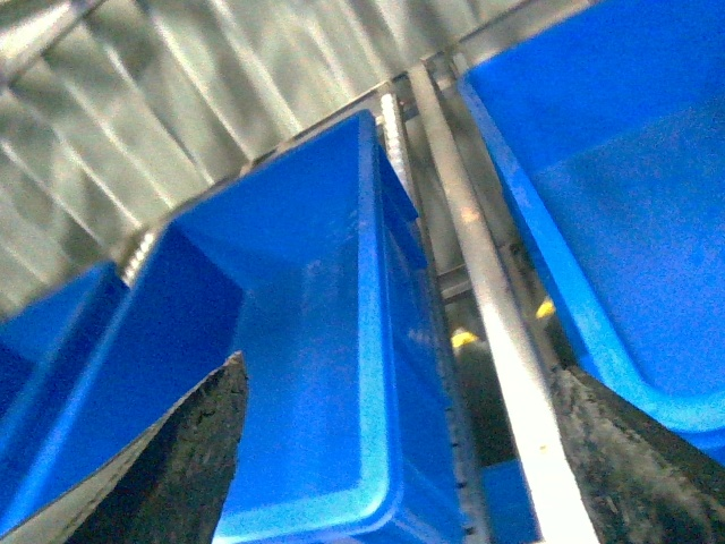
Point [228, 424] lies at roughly 9 cm from the camera.
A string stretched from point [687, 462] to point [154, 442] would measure 8 cm.
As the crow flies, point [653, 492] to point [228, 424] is 7 cm.
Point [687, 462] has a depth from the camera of 7 cm.
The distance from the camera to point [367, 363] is 29 cm.
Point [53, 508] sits 6 cm from the camera.
